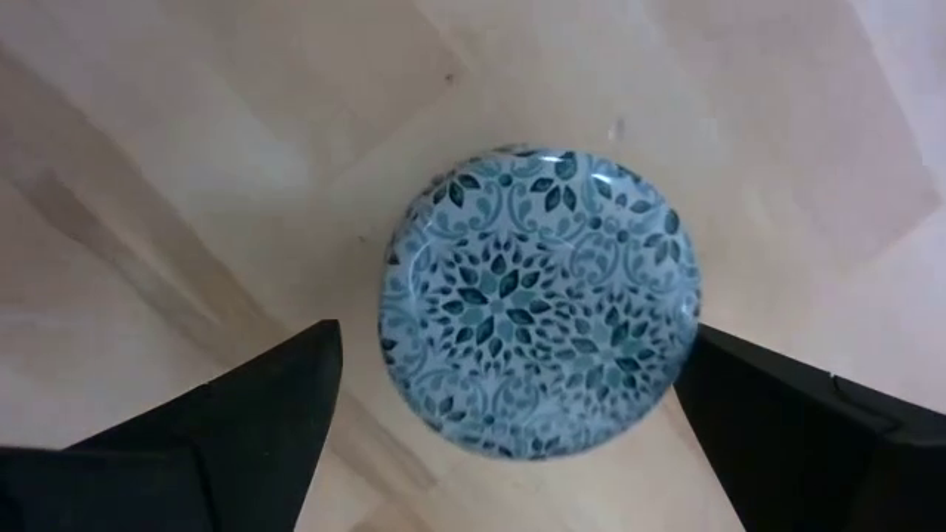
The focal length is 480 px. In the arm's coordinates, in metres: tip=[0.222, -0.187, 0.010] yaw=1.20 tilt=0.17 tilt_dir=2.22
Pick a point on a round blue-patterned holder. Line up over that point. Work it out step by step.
Round blue-patterned holder: at (535, 296)
Going straight down, the gripper lands at: (515, 345)
Error right in the picture ≈ 0.000 m
Error up in the picture ≈ 0.017 m
Picture right, in the arm's axes = (cos(yaw), sin(yaw)) = (cos(1.20), sin(1.20)) = (0.362, 0.932)
Picture up, in the arm's axes = (-sin(yaw), cos(yaw)) = (-0.932, 0.362)
Move = error right * picture right + error up * picture up = 0.000 * (0.362, 0.932) + 0.017 * (-0.932, 0.362) = (-0.016, 0.006) m
Target = tip + move = (0.222, -0.187) + (-0.016, 0.006) = (0.206, -0.181) m
Length of the move = sqrt((-0.016)^2 + 0.006^2) = 0.017 m
Already lined up (within 0.02 m)? 0.017 < 0.02, so yes
